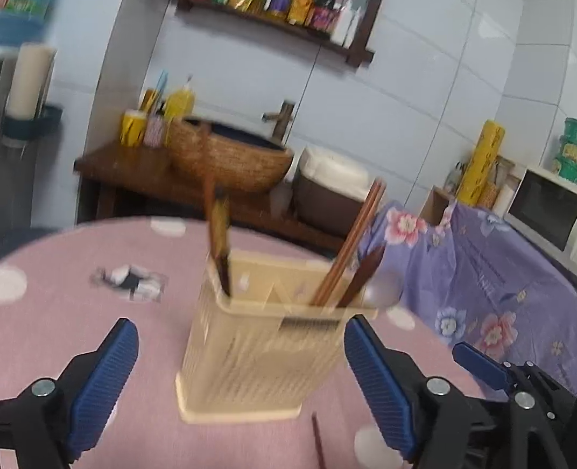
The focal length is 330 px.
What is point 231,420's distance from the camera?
0.290 meters

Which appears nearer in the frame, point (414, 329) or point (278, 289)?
point (278, 289)

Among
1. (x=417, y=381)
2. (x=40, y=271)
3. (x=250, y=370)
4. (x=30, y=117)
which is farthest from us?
(x=30, y=117)

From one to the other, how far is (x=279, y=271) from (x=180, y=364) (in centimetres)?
16.0

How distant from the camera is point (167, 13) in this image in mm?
977

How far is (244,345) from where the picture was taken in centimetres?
23.4

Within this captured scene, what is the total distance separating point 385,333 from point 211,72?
1053mm

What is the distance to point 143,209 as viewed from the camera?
0.955 meters

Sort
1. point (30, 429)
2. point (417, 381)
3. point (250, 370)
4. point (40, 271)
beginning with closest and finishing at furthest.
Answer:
point (30, 429)
point (417, 381)
point (250, 370)
point (40, 271)

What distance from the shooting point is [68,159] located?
2.566ft

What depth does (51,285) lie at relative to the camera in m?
0.338

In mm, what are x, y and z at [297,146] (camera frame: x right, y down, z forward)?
(42, -343, 1267)

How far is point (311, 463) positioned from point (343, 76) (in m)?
1.242

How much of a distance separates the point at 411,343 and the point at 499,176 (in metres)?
0.985

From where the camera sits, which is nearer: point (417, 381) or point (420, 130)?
point (417, 381)

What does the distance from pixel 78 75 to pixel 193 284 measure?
2.274 feet

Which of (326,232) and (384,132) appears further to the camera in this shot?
(384,132)

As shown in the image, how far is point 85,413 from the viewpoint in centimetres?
6.4

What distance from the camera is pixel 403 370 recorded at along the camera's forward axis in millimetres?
88

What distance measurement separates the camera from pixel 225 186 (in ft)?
2.879

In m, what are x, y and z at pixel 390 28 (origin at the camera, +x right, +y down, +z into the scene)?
(0.439, -0.814, 1.100)

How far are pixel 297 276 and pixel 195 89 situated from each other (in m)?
1.056

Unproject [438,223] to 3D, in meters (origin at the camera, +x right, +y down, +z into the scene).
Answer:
(0.658, -0.048, 1.341)
